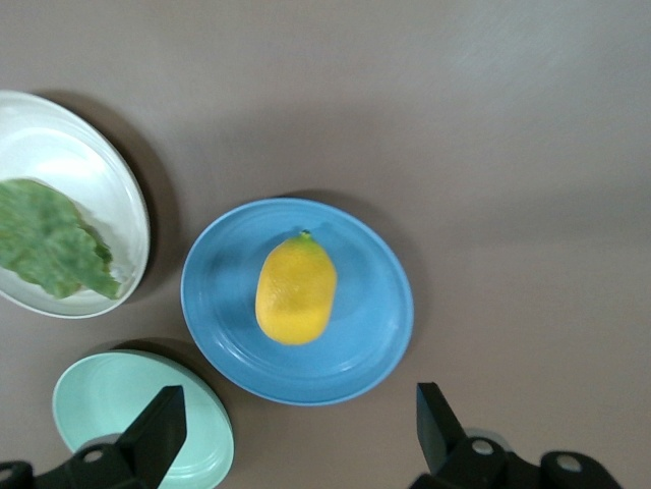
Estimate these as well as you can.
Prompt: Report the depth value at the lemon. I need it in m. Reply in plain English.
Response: In camera coordinates, the lemon has a depth of 0.284 m.

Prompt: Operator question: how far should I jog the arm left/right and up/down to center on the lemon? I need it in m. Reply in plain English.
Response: Lining the jaws up with the lemon requires a translation of 0.010 m to the left and 0.014 m up.

